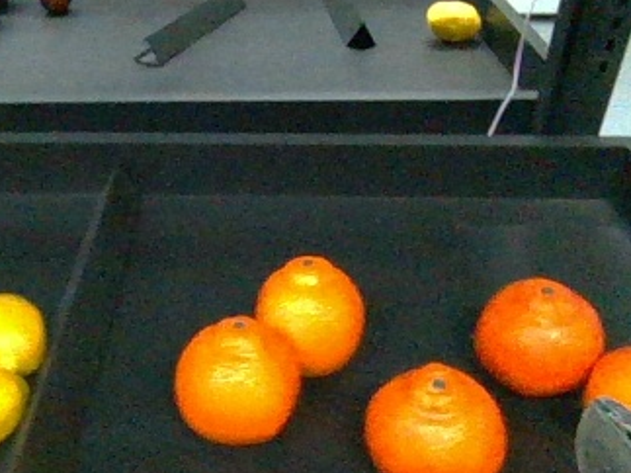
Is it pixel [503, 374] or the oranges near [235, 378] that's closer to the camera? The oranges near [235, 378].
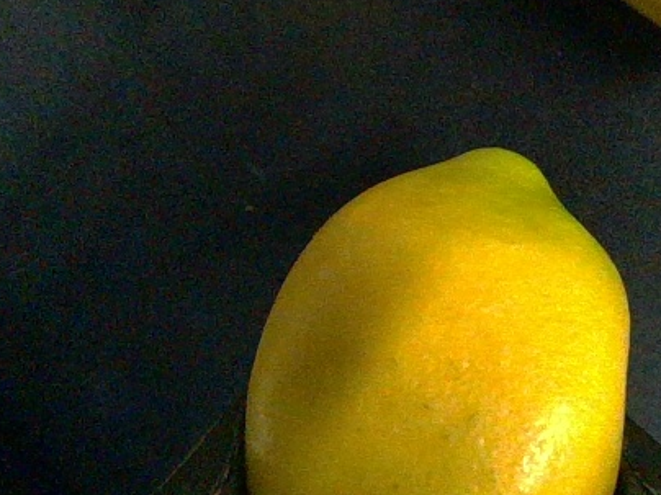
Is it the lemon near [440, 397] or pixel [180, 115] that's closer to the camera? The lemon near [440, 397].
